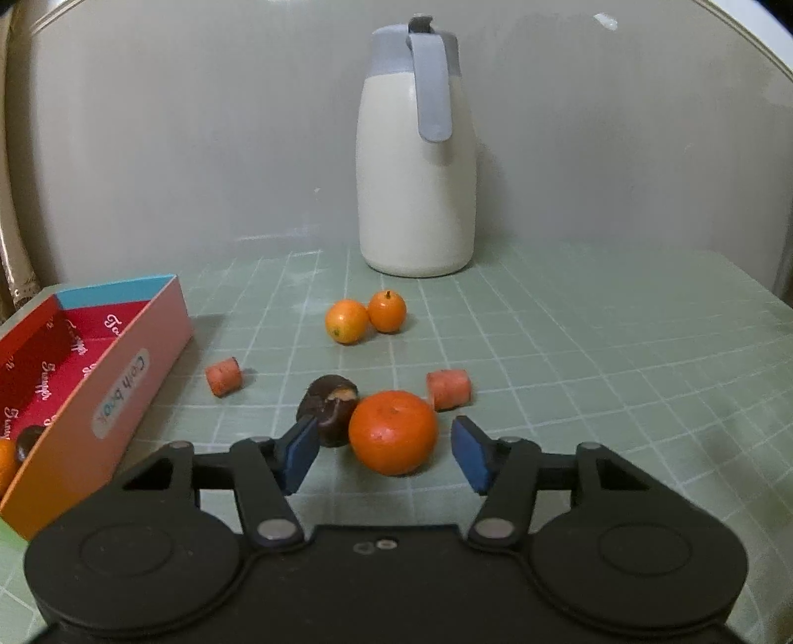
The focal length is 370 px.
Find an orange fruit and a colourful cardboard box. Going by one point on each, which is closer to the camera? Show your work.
Orange fruit: pixel (392, 425), depth ≈ 15.7 cm
Colourful cardboard box: pixel (86, 360), depth ≈ 25.1 cm
Compare the depths: 15.7 < 25.1
Answer: orange fruit
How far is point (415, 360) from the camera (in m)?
0.26
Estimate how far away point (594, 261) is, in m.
0.42
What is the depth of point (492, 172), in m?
0.46
